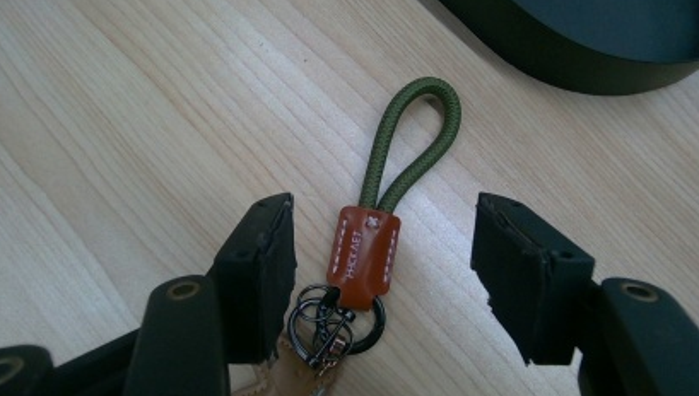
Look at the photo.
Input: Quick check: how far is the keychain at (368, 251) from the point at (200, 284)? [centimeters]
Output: 8.5 centimetres
